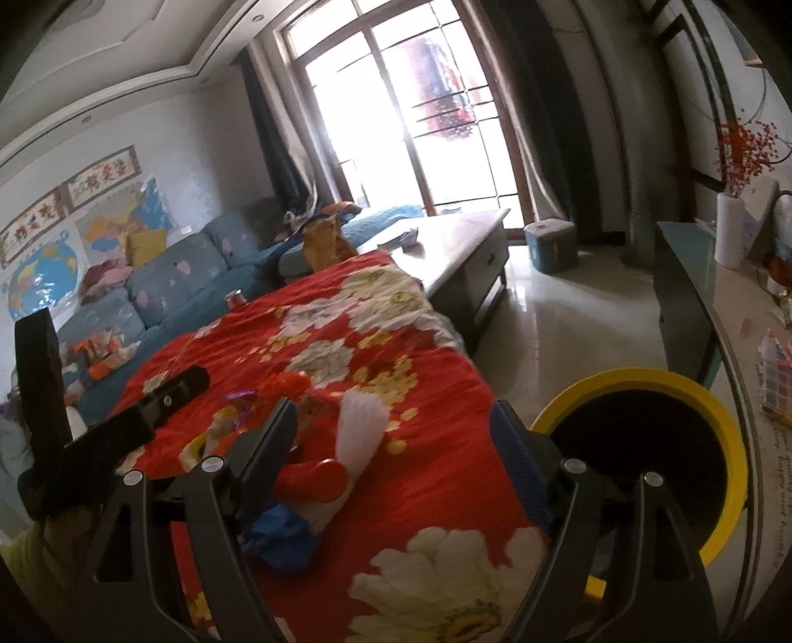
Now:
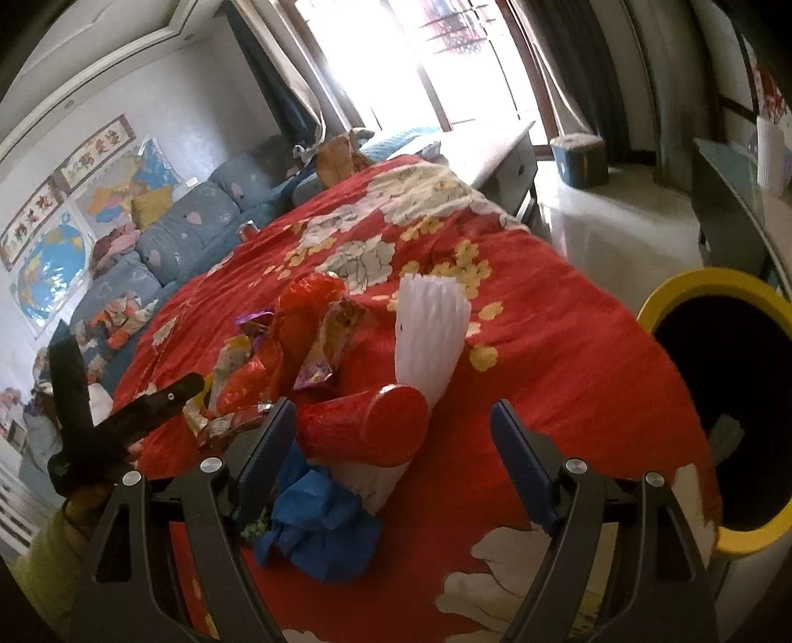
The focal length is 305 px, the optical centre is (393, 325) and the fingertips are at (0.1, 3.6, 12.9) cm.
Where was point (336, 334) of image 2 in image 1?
[302, 419]
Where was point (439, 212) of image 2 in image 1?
[391, 326]
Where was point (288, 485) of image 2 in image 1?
[265, 509]
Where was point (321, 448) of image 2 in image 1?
[286, 492]
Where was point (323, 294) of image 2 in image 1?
[294, 389]
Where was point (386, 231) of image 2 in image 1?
[348, 336]
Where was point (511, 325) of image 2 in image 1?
[419, 425]
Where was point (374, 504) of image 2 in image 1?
[316, 528]
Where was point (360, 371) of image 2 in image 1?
[317, 446]
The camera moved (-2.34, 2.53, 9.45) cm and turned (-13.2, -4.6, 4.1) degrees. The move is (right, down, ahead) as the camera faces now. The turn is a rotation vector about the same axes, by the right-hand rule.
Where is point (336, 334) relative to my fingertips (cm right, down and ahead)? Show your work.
Match in image 1: (302, 419)
Lens distortion: too large to triangulate
Depth by eye ~ 22.3 cm
Right of the camera = (x - centre x) * depth / focal length = (336 - 393) * 22.3 / 305 = -4.2 cm
Down from the camera = (y - centre y) * depth / focal length = (334 - 325) * 22.3 / 305 = 0.7 cm
From the fingertips = (right, down, depth) - fingertips = (-4.2, 0.7, 22.3) - (0.1, 3.6, 12.9) = (-4.3, -2.9, 9.4) cm
Would the fingertips close on that exact spot? no
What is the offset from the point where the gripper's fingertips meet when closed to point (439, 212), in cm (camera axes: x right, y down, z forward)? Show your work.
Match in image 1: (391, 326)
Lens distortion: too large to triangulate
Depth by eye ~ 30.1 cm
Right of the camera ~ 4.8 cm
Down from the camera ~ -11.8 cm
From the fingertips = (right, down, depth) - fingertips = (4.8, -11.8, 30.1) - (0.1, 3.6, 12.9) = (4.7, -15.4, 17.2) cm
Would the fingertips close on that exact spot? no
